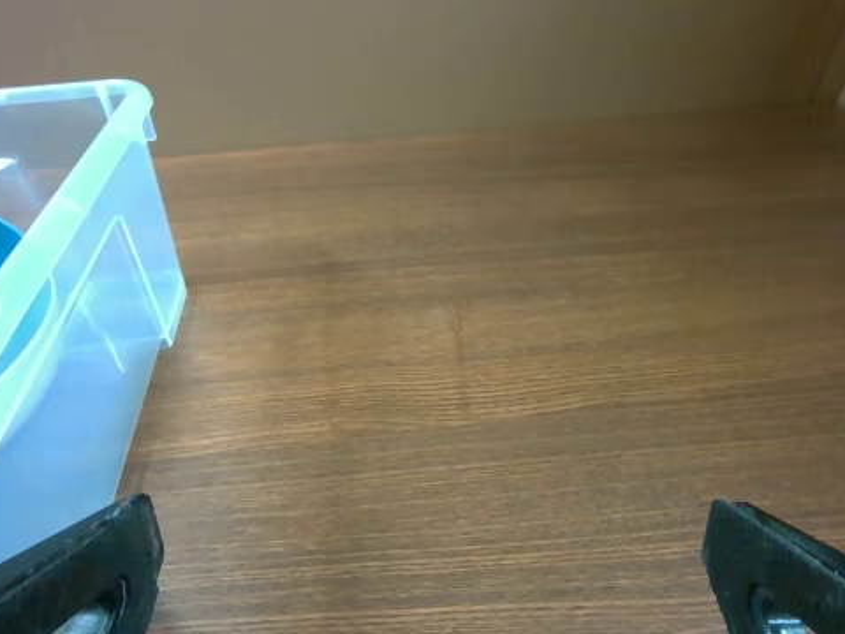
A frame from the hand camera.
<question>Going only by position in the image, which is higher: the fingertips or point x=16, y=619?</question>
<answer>the fingertips</answer>
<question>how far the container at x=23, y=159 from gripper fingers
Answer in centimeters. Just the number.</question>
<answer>38.5</answer>
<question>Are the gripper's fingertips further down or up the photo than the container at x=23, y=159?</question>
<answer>down</answer>
